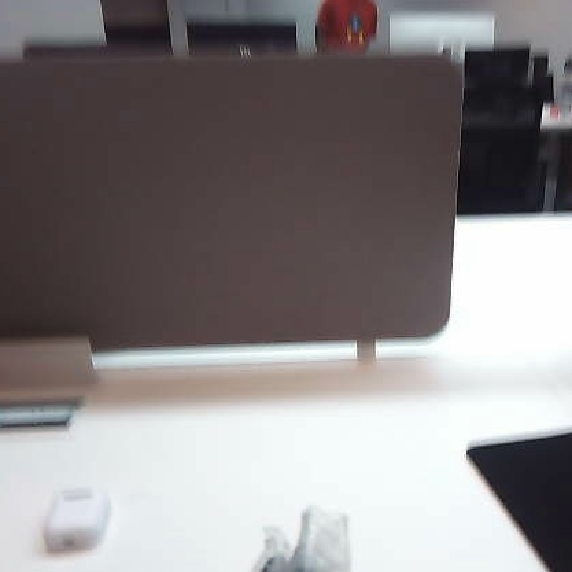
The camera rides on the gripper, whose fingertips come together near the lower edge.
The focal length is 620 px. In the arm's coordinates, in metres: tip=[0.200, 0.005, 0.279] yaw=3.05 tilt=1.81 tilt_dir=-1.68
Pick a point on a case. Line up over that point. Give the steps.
Case: at (77, 516)
Going straight down, the gripper lands: below the picture
Offset right in the picture ≈ -0.208 m
Offset up in the picture ≈ 0.334 m
Picture right, in the arm's axes = (cos(yaw), sin(yaw)) = (cos(3.05), sin(3.05)) = (-0.996, 0.091)
Picture up, in the arm's axes = (-sin(yaw), cos(yaw)) = (-0.091, -0.996)
Move = offset right · picture right + offset up · picture up = -0.208 · (-0.996, 0.091) + 0.334 · (-0.091, -0.996) = (0.177, -0.352) m
Goal = tip + move = (0.200, 0.005) + (0.177, -0.352) = (0.377, -0.347) m
Distance to move = √(0.177² + (-0.352)²) = 0.394 m
Lined up already (within 0.02 m)? 0.394 ≥ 0.02, so no
